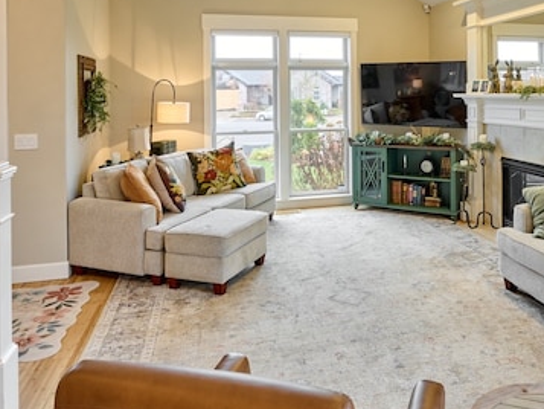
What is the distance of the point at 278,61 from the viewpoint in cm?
610

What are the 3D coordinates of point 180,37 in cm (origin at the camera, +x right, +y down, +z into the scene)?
(-109, -199, 573)

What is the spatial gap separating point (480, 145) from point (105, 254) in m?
3.97

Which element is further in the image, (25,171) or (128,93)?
(128,93)

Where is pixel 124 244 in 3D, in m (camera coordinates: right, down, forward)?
(-1.13, 0.30, 3.90)

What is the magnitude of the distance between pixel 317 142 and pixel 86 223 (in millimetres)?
3389

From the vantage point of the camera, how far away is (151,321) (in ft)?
10.8

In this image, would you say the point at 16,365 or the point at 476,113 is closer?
the point at 16,365

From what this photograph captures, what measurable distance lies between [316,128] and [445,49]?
6.33 feet

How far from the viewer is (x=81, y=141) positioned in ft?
14.3

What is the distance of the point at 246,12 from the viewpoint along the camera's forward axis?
5.89m

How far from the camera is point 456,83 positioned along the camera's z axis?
5.75 meters

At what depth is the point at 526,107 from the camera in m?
4.68

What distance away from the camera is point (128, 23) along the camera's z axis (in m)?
5.52

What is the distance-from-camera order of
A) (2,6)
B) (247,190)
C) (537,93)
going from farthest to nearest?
(247,190), (537,93), (2,6)

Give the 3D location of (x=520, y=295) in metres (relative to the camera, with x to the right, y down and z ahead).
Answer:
(1.74, 0.62, 3.55)

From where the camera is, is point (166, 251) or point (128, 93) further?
point (128, 93)

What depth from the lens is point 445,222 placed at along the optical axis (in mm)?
5722

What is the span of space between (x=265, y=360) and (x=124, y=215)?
173 cm

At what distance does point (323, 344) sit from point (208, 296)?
1051 mm

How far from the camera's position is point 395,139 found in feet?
19.8

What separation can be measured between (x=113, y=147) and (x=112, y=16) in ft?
4.88

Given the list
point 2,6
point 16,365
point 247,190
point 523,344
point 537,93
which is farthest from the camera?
point 247,190
